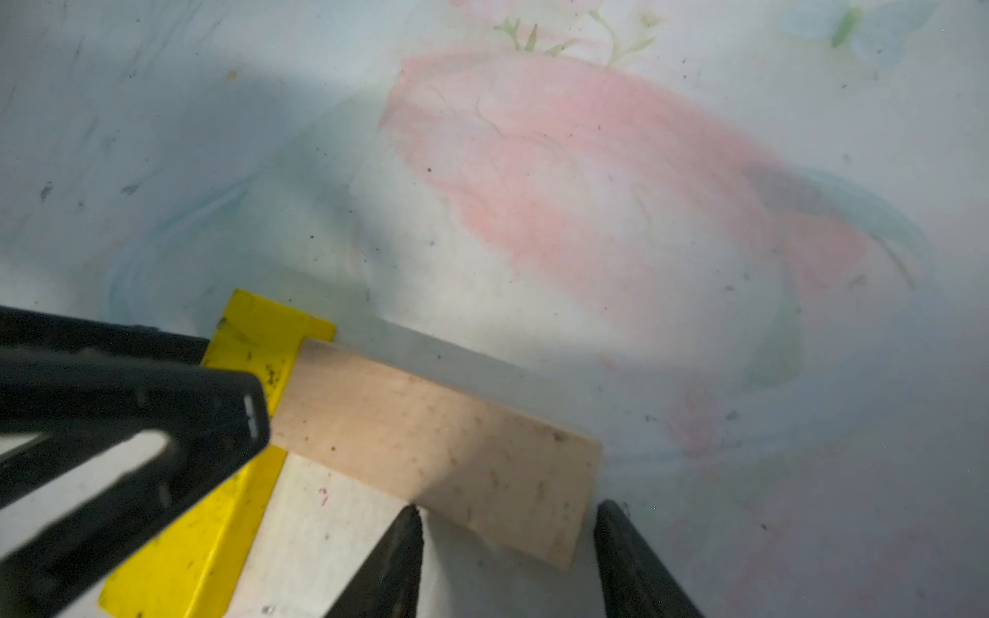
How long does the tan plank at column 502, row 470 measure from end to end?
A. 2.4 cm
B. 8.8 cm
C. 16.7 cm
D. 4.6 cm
B
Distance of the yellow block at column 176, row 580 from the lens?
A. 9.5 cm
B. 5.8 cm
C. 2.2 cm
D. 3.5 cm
A
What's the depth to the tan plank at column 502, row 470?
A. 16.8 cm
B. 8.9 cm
B
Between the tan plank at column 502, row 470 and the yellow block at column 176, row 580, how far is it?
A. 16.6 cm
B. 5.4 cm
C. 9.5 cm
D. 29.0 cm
C
